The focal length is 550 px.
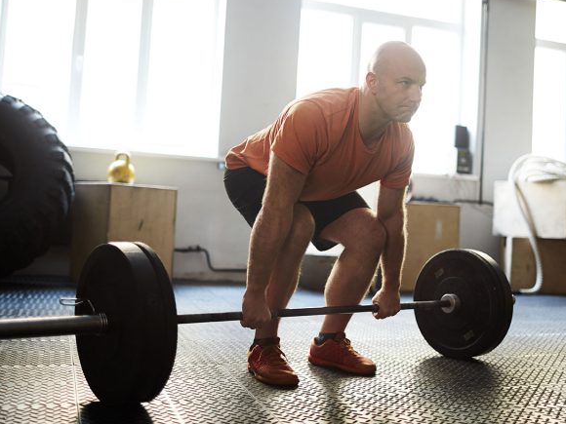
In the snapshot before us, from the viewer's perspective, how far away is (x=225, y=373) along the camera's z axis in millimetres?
1478

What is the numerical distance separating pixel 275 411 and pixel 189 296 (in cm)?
198

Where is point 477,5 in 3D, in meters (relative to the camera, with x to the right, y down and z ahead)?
(1.71, -1.82, 4.82)

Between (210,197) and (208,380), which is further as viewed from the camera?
(210,197)

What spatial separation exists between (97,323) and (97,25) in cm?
347

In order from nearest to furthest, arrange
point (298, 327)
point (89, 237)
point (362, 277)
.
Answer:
point (362, 277), point (298, 327), point (89, 237)

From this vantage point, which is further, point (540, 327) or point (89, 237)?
point (89, 237)

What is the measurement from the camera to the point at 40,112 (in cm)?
358

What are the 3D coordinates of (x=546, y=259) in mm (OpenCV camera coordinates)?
(1996, 362, 4145)

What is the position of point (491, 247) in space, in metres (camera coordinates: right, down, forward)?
(1.80, 0.30, 4.74)

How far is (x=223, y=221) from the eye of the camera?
4.08 m

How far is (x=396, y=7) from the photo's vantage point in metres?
4.86

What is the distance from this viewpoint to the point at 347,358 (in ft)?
5.12

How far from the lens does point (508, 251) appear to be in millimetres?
4280

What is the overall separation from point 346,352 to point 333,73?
11.4ft

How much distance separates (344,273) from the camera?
5.14 feet

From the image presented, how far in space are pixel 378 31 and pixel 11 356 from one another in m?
4.15

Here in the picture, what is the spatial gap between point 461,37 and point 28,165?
3869mm

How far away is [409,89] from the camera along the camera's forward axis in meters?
1.31

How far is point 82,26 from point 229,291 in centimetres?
222

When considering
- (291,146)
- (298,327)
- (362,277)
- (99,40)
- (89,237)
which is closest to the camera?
(291,146)

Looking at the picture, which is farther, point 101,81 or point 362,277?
point 101,81

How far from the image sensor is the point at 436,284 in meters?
1.80
